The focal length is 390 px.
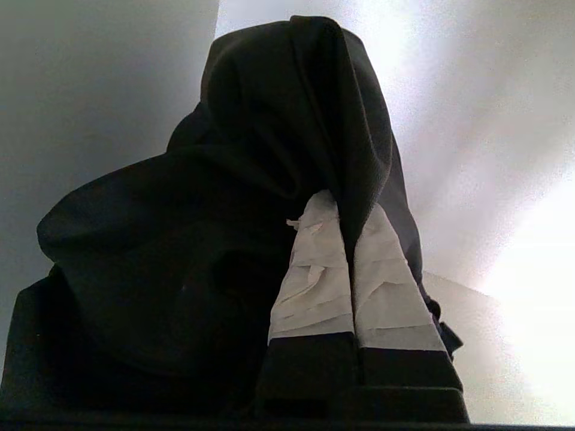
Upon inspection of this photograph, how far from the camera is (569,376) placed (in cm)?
40.4

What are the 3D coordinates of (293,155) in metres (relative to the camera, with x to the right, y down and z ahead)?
(0.002, -0.018, 0.118)

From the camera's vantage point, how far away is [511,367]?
39.9 cm

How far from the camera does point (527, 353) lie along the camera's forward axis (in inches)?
16.24

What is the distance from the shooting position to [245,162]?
121 millimetres

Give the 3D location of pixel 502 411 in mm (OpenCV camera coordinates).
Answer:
(206, 188, 354)

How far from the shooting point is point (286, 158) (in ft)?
0.386

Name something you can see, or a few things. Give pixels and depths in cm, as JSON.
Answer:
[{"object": "soft black fabric pouch bag", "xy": [220, 239], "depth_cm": 12.0}]

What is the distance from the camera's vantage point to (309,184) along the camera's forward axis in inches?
4.71

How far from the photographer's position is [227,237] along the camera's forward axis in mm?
120

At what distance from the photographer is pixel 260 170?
0.121 meters
